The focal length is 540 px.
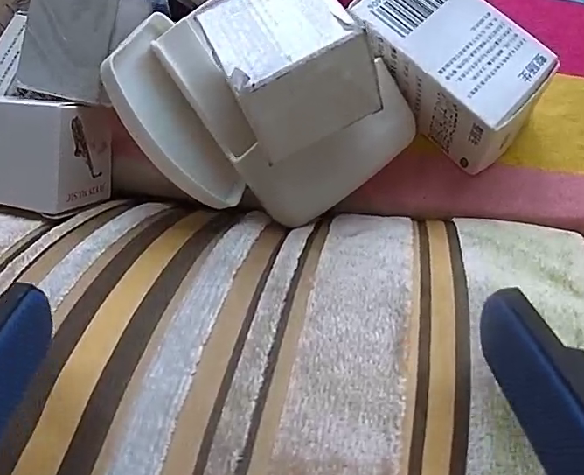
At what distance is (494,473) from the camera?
10.4 centimetres

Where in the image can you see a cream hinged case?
(244, 136)

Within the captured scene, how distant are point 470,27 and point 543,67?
0.03 m

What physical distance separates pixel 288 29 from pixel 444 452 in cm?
11.6

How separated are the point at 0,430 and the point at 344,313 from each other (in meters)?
0.09

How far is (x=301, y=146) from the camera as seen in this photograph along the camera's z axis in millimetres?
161

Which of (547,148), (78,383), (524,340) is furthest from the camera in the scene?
(547,148)

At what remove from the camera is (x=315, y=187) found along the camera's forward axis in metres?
0.18

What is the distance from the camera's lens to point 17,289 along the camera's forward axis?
0.348ft

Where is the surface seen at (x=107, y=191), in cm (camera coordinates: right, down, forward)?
(-7.4, -1.7, 20.9)

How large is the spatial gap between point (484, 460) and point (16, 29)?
0.774 feet

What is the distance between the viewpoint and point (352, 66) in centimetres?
14.3

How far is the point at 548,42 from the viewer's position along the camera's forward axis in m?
0.20

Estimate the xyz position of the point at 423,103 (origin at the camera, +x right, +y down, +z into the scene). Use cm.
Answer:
(4.6, -4.6, 18.0)

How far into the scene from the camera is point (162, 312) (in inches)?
5.54

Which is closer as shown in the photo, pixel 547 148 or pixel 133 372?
pixel 133 372

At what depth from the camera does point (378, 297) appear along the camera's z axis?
144mm

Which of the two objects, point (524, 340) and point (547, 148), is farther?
point (547, 148)
